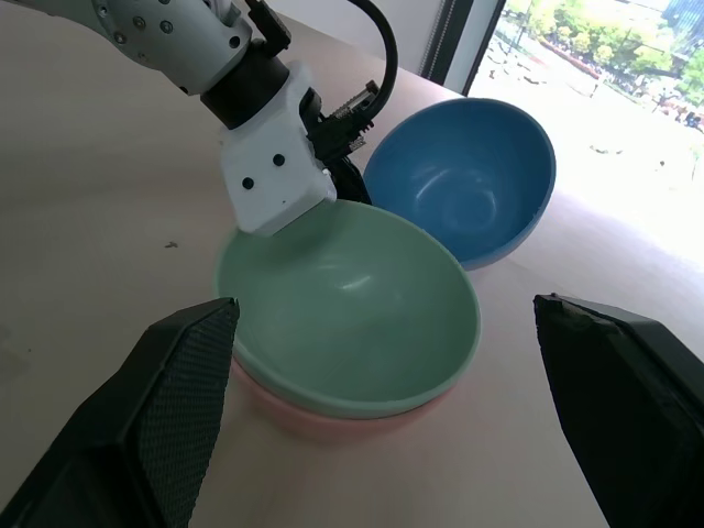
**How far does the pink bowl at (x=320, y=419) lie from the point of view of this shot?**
~22.7 cm

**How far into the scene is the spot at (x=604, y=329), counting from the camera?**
~7.4 cm

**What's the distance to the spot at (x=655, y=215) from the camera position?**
~54.5 cm

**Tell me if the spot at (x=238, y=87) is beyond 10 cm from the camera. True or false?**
true

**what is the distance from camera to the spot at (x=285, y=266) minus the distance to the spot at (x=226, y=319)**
~17.7 cm

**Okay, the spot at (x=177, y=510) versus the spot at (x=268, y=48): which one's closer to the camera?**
the spot at (x=177, y=510)

